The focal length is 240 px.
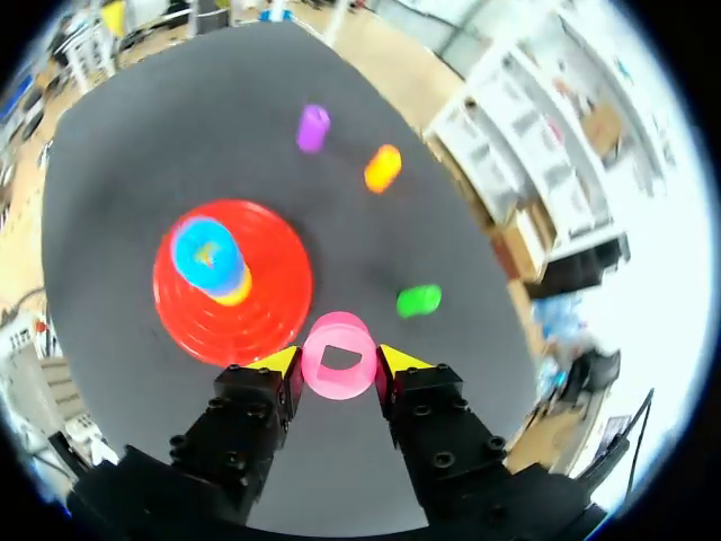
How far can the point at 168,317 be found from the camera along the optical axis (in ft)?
0.60

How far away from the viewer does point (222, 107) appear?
265mm

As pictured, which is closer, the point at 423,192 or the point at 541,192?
the point at 423,192

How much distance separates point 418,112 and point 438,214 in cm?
175.3

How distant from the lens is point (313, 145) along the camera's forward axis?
0.29 metres

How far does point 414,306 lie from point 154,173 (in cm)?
36.8

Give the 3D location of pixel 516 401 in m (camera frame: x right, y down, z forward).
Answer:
(0.338, 0.276, 0.326)

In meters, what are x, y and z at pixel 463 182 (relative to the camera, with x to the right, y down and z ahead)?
(0.829, -0.584, 1.492)

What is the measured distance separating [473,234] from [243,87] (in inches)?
17.99

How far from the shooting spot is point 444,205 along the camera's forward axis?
0.35 metres

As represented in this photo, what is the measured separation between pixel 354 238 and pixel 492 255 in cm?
25.9

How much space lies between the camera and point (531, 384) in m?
0.35

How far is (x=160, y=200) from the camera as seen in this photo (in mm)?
216

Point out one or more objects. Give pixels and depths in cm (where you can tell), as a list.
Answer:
- pink cylinder (339, 373)
- green cylinder (417, 300): 25.5 cm

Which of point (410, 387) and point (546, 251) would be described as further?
point (546, 251)

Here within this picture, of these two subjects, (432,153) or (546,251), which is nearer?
(432,153)

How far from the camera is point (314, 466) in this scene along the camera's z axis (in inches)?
8.21

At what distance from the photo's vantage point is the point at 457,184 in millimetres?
1523
